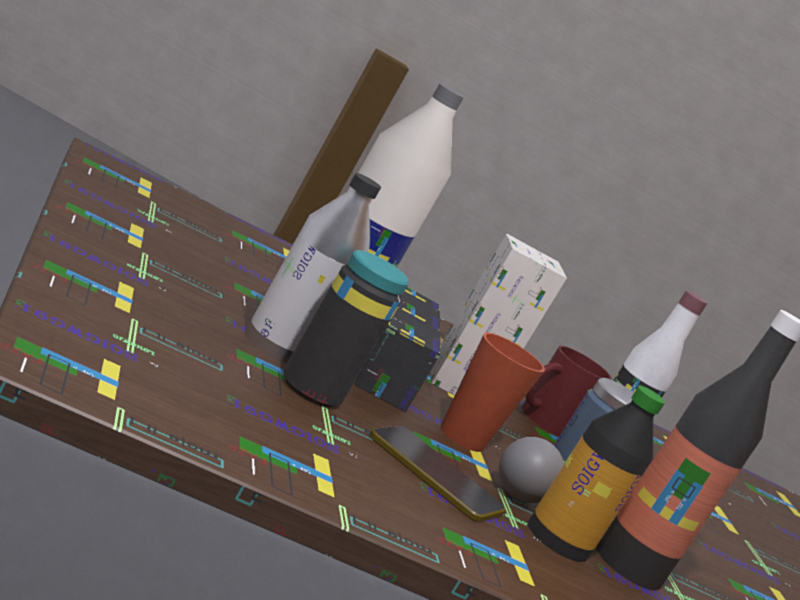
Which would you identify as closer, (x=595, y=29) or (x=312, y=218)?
(x=312, y=218)

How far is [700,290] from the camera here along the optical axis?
4.83 m

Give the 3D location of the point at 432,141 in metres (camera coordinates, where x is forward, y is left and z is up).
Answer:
(1.458, -0.034, 0.167)

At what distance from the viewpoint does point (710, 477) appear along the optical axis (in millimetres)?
1339

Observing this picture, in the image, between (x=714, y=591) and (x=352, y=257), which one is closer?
(x=352, y=257)

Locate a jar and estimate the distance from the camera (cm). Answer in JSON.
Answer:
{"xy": [345, 329], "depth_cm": 132.7}

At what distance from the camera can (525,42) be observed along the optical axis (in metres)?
4.68

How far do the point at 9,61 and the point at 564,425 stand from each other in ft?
11.95

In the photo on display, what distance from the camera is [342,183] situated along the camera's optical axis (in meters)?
4.77

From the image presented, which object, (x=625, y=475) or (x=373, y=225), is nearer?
(x=625, y=475)

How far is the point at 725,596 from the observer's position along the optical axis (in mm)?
1481

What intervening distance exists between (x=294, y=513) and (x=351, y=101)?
366.1cm

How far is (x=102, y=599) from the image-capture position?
7.550 feet

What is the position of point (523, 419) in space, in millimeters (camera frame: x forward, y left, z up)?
(1679, -149, -145)

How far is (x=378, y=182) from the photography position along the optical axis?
1463mm

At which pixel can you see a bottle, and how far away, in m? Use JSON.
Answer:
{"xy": [696, 465], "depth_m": 1.339}

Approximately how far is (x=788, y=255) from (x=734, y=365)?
16.88 inches

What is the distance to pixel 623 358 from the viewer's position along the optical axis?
490.4 cm

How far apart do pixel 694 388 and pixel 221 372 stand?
3.82m
